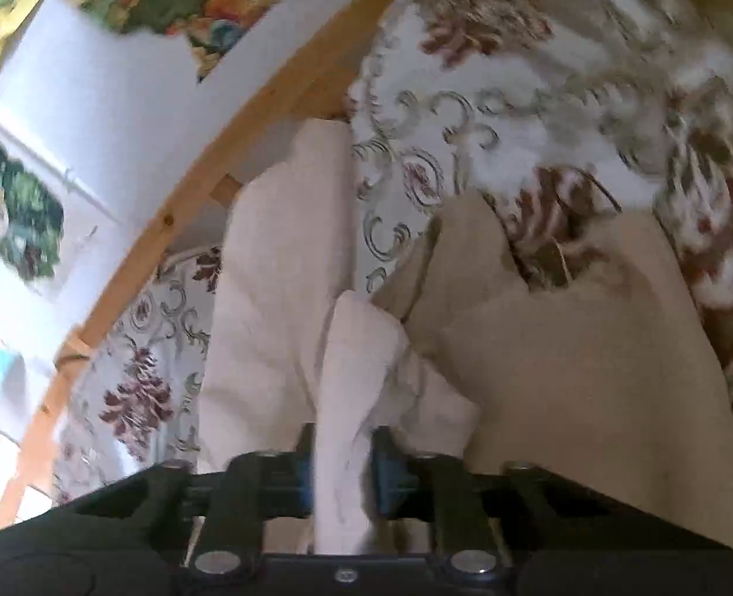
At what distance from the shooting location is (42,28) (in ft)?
1.72

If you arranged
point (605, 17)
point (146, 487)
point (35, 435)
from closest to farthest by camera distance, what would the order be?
point (146, 487) → point (605, 17) → point (35, 435)

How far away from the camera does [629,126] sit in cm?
22.5

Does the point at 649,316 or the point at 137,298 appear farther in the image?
the point at 137,298

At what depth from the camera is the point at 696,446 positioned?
0.355ft

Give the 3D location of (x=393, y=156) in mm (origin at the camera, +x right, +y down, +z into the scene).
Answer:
(30, -152, 453)

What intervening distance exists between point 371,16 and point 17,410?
1.41 metres

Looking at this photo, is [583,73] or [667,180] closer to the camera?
[667,180]

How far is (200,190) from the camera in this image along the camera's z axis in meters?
0.70

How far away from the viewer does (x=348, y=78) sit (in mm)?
617

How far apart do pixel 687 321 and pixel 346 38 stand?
0.62 m

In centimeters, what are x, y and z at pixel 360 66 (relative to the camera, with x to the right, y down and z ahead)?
(-0.7, -35.8, 60.8)

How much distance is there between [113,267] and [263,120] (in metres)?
0.46

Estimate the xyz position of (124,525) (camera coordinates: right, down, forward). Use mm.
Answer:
(-40, 37, 58)

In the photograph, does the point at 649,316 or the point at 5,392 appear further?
the point at 5,392

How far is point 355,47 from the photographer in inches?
23.26

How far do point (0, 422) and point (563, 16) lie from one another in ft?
5.61

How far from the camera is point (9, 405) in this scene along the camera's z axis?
1.00m

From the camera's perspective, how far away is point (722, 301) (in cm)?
12.2

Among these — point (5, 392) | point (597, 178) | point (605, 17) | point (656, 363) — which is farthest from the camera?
point (5, 392)

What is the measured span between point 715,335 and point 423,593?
0.481 ft

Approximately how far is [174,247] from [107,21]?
18.08 inches

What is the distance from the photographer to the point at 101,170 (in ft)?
2.31
